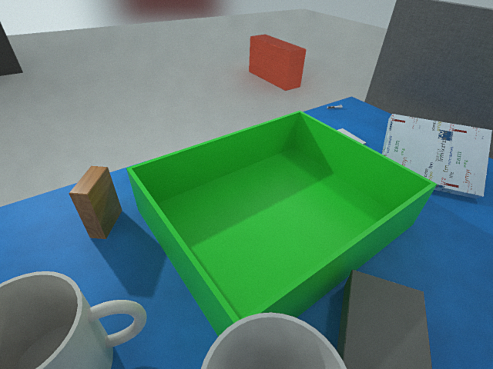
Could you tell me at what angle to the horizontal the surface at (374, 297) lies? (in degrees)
0°
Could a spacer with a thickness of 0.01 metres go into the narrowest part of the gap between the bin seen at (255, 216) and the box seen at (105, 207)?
Yes
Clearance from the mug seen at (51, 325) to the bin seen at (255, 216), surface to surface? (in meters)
0.05 metres
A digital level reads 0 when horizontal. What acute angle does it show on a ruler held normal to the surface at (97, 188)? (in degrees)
1°
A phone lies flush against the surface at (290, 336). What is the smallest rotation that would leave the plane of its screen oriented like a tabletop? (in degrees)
82°
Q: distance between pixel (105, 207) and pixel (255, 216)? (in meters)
0.19 metres
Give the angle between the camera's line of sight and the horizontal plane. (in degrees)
40°
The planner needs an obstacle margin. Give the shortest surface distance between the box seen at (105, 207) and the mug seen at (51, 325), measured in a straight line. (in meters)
0.10 metres
